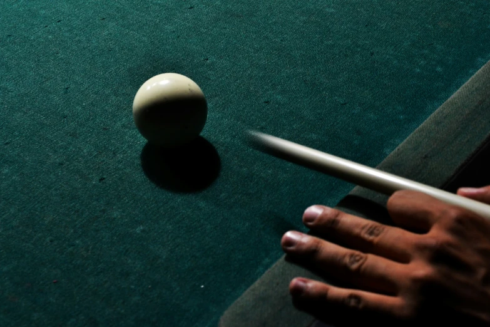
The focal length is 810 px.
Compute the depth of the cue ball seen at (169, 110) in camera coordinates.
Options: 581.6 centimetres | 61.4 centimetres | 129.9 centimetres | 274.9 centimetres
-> 61.4 centimetres
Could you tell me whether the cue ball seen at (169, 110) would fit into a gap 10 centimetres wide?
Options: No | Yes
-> Yes
